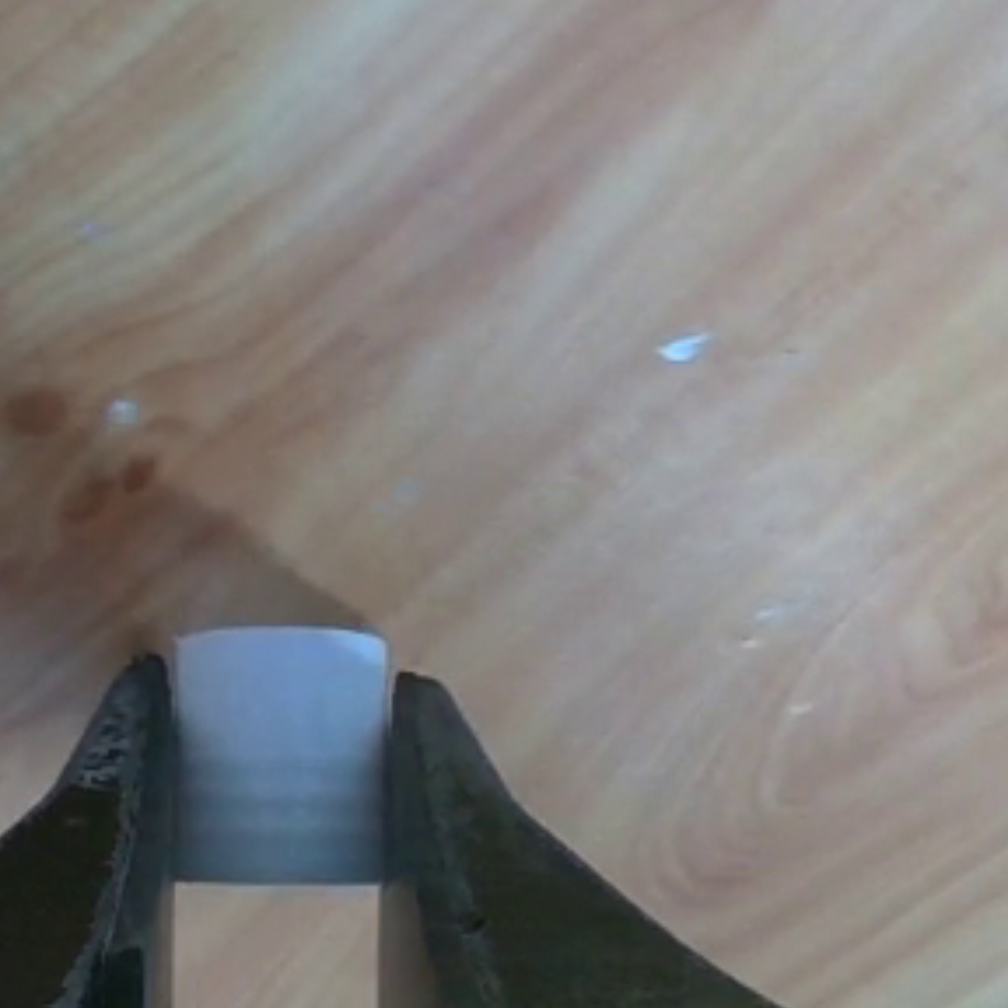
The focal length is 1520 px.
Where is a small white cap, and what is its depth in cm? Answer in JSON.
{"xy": [285, 687], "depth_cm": 12.6}
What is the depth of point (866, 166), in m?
0.130
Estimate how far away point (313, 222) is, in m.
0.121
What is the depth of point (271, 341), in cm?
12.8
